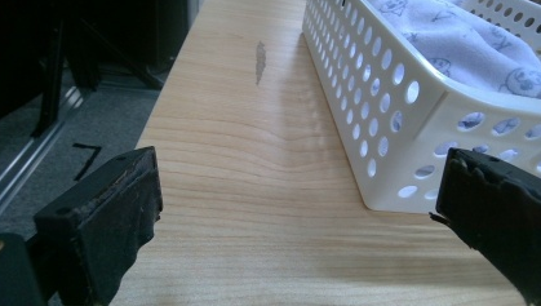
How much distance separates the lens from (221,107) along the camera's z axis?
0.200 m

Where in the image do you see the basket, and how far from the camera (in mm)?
(384, 107), 136 mm

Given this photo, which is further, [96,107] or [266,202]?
[96,107]

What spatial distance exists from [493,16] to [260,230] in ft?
1.150

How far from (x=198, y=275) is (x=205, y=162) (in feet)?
0.212

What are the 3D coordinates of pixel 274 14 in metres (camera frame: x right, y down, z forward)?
(0.005, -0.185, 0.373)

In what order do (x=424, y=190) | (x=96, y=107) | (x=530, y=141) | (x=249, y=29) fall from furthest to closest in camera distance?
(x=96, y=107) > (x=249, y=29) > (x=424, y=190) > (x=530, y=141)

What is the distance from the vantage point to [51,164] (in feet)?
2.961

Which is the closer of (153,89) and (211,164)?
(211,164)

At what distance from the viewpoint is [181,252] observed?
0.391 ft

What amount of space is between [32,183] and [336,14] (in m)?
1.020

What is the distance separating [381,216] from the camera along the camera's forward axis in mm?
154

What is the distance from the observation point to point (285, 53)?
0.288 metres

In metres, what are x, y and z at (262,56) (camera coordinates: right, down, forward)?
(-0.008, -0.095, 0.275)

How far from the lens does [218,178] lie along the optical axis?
0.500ft

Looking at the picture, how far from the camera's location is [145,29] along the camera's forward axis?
44.94 inches

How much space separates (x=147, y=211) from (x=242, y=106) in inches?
5.35

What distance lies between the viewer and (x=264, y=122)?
0.197 metres
